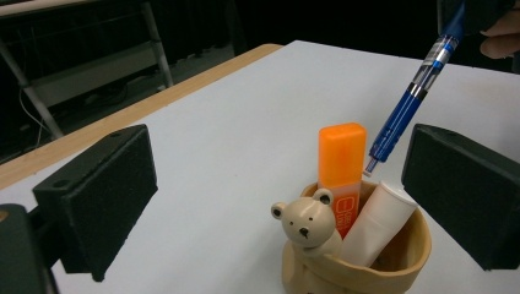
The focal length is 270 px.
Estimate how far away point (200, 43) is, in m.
2.479
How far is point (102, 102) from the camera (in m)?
1.874
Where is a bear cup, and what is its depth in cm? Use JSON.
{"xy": [357, 277], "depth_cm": 13.7}
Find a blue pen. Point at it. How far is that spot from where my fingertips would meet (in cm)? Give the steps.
Where the fingertips would meet: at (271, 135), depth ≈ 10.8 cm
Blue pen: at (407, 110), depth ≈ 15.7 cm
Ahead = object depth - fingertip depth = 15.7 - 10.8 = 4.9 cm
Right of the fingertips ≈ 8.3 cm
Down from the fingertips ≈ -1.7 cm
Distance = √(ahead² + right² + down²) = √(4.9² + 8.3² + (-1.7)²) = 9.8 cm
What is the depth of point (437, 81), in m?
0.452
